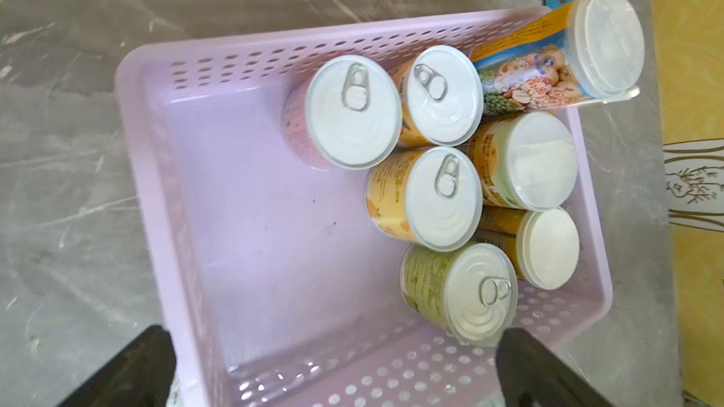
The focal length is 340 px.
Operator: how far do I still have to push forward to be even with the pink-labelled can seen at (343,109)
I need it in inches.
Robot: 6.4 inches
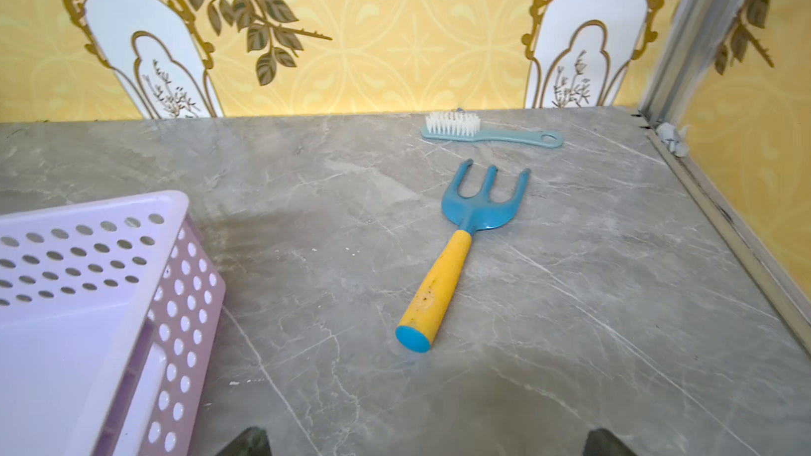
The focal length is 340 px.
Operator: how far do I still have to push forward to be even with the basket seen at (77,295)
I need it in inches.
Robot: 6.0 inches
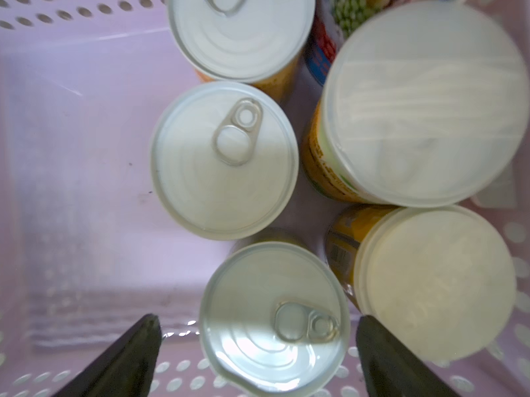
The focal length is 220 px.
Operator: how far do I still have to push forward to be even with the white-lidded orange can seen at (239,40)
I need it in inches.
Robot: 2.8 inches
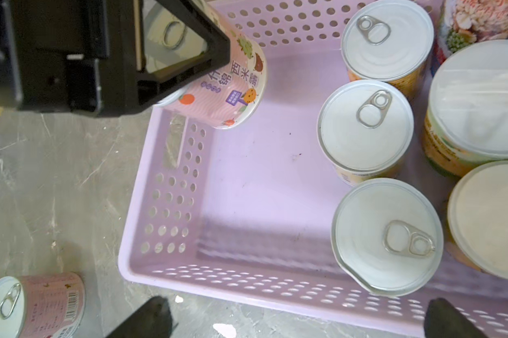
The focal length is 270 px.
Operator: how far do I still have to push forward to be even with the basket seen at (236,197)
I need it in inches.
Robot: 7.6 inches
